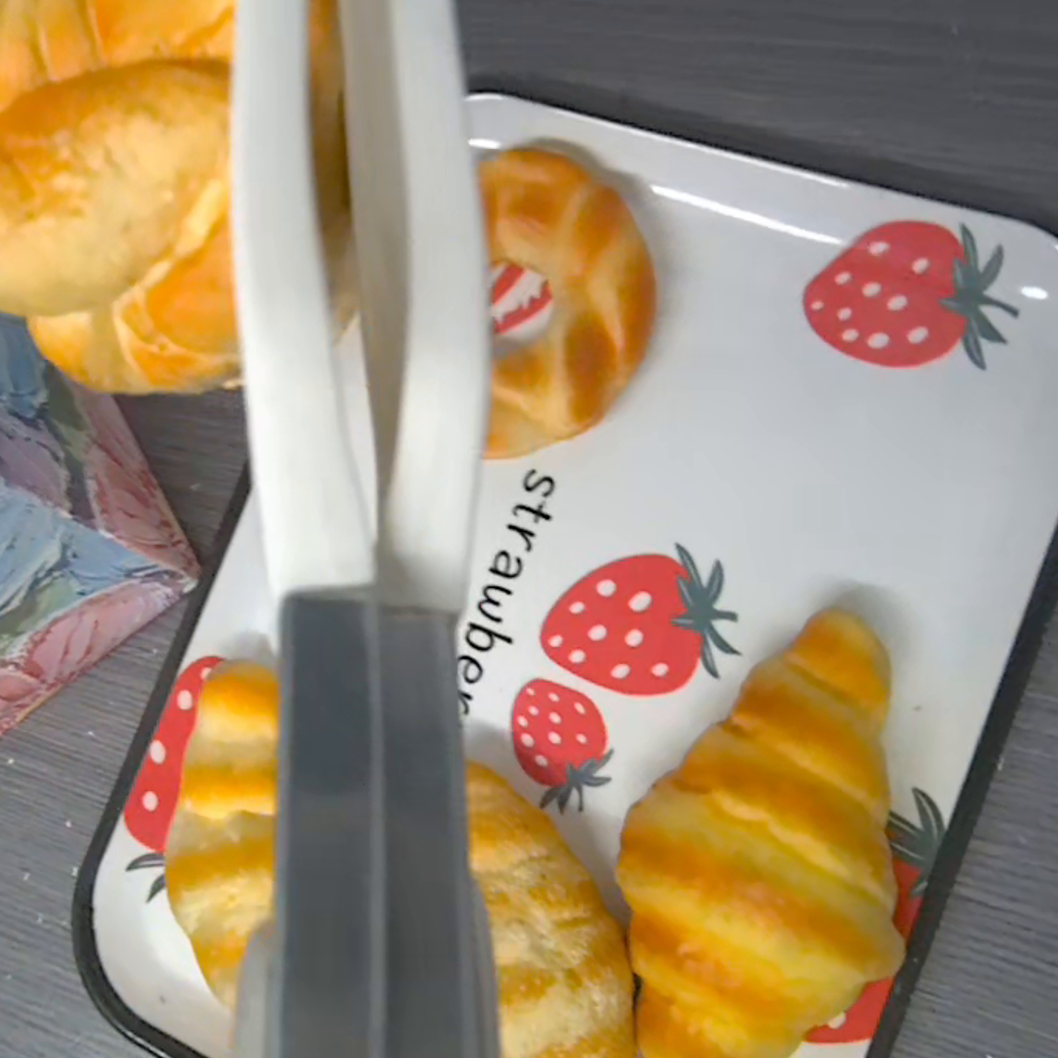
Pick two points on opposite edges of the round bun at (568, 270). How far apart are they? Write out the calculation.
True size ≈ 9.5 cm
Endpoints: (566, 154), (572, 435)
Apparent size = √((572 − 566)² + (435 − 154)²) = 281 px
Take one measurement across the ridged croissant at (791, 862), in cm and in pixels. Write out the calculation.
True size ≈ 7.7 cm
Endpoints: (616, 872), (889, 857)
Apparent size = √((889 − 616)² + (872 − 857)²) = 273 px
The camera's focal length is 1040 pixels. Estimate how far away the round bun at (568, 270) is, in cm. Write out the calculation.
Distance from the camera = focal length × true size / apparent size = 1040 × 9.5 / 281 = 35.2 cm
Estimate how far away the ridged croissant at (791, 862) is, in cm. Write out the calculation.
Distance from the camera = focal length × true size / apparent size = 1040 × 7.7 / 273 = 29.3 cm
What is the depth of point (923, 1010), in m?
0.322
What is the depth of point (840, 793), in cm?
30.0
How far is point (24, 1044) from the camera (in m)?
0.400
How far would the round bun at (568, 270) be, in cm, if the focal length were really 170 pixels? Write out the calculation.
Distance from the camera = focal length × true size / apparent size = 170 × 9.5 / 281 = 5.7 cm
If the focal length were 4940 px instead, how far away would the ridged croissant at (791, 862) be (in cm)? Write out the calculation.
Distance from the camera = focal length × true size / apparent size = 4940 × 7.7 / 273 = 139.3 cm
